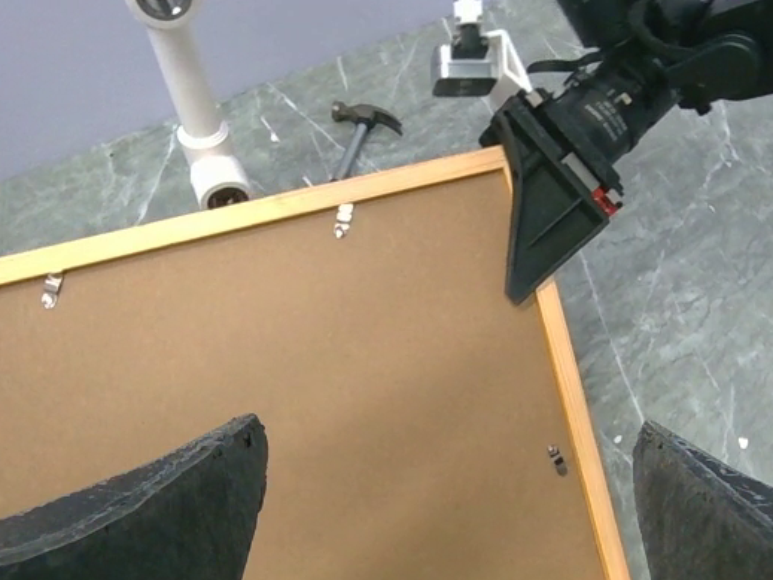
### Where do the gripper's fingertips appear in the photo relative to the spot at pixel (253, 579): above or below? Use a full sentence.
The gripper's fingertips appear above the spot at pixel (253, 579) in the photo.

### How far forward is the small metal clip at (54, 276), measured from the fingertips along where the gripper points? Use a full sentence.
The gripper's remaining advance to be level with the small metal clip at (54, 276) is 17.6 cm.

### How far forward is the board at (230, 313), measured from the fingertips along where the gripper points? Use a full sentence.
The gripper's remaining advance to be level with the board at (230, 313) is 17.6 cm.

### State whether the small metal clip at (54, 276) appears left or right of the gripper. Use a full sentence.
The side of the gripper that the small metal clip at (54, 276) is on is the left.

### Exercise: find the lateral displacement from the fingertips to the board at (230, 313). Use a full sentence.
The TCP must translate sideways to align with the board at (230, 313), by 14.1 cm to the left.

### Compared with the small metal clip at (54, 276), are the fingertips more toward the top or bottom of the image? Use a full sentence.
The fingertips are closer to the bottom edge than the small metal clip at (54, 276).

